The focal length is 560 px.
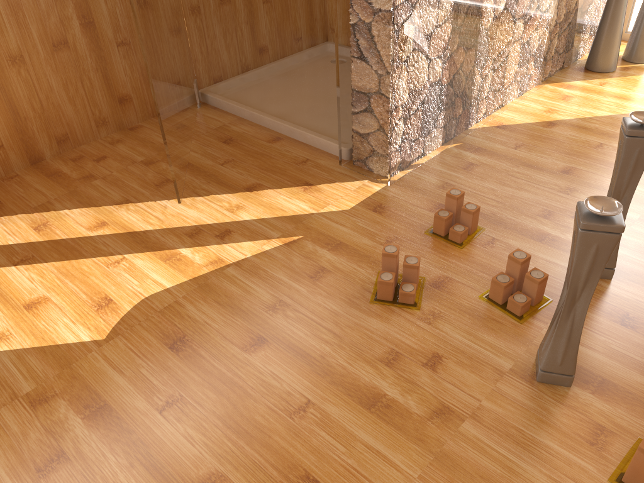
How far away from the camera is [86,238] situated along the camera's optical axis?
188 centimetres

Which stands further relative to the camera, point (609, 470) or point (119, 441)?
point (119, 441)

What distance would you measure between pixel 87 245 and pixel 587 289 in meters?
1.50

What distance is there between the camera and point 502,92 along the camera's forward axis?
2430 mm

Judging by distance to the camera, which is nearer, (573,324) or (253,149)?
(573,324)

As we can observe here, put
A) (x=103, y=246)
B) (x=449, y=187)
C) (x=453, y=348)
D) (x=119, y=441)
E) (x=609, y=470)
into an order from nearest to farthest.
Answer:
1. (x=609, y=470)
2. (x=119, y=441)
3. (x=453, y=348)
4. (x=103, y=246)
5. (x=449, y=187)

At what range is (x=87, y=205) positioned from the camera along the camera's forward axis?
205cm

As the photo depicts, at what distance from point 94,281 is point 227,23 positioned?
1609 mm

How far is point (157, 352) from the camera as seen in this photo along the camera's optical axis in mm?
1449

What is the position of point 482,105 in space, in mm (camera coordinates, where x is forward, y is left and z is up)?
(2343, -675, 572)

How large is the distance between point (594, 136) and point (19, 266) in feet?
7.22

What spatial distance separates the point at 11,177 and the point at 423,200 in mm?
1638

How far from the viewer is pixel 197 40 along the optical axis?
2661 millimetres

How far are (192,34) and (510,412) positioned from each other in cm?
220

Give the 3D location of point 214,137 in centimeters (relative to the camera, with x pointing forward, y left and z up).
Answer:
(245, 47, 46)

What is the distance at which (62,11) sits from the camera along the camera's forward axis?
85.7 inches

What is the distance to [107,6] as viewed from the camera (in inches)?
90.4

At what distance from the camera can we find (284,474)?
45.6 inches

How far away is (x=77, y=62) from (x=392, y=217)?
146cm

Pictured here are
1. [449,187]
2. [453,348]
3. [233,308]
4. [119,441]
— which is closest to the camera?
[119,441]

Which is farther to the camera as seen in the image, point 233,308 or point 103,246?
point 103,246

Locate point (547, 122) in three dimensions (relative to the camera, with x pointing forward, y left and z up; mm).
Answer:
(2404, -972, 511)

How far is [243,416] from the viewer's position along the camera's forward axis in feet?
4.19
